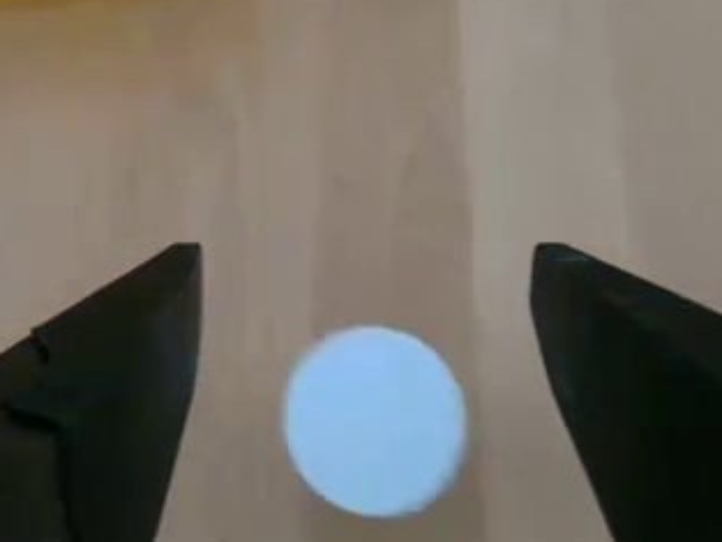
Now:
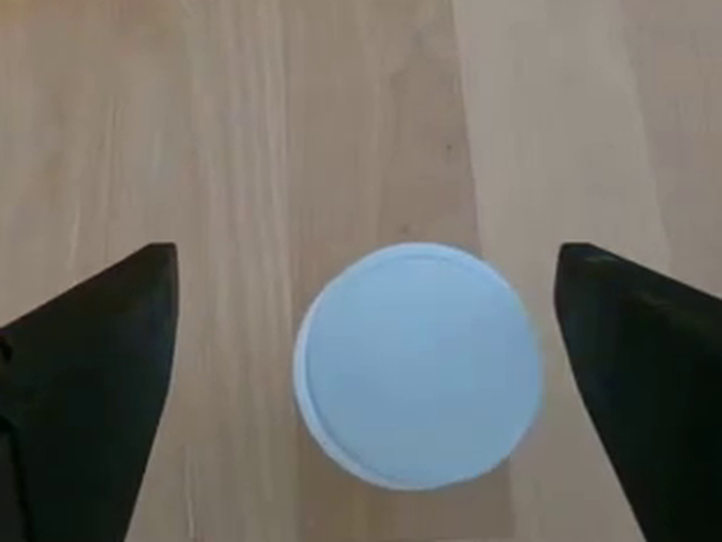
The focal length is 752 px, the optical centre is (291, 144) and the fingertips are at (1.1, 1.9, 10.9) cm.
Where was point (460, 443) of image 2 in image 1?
[397, 472]
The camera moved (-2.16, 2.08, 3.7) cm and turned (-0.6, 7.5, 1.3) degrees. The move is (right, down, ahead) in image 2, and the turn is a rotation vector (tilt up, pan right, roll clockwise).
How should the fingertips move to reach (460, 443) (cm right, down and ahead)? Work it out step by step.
Same point in image 1: (397, 472)
Lens distortion: small
With the camera's turn undone = (397, 472) rotated by (0.6, -7.5, -1.3) degrees = (305, 458)
Disparity in x = 305 - 460 = -155 px
Pixels from centre = 305 - 291 = 14 px
Depth = (focal length × move right - pixels from centre × move ahead) / disparity = (752 × (-2.16) - 14 × 3.7) / (-155) = (-1624.32 - 51.8) / (-155) = -1676.12 / (-155) = 10.8 cm
Right of the camera = (x - centre x) × depth / focal length = (460 - 291) × 10.8 / 752 = 2.4 cm
Down from the camera = (y - centre y) × depth / focal length = (443 - 144) × 10.8 / 752 = 4.3 cm
From the fingertips = (right, down, depth) - fingertips = (2.4, 4.3, 10.8) - (1.1, 1.9, 10.9) = (1.3, 2.4, -0.1) cm
Is that point where the fingertips would close? no
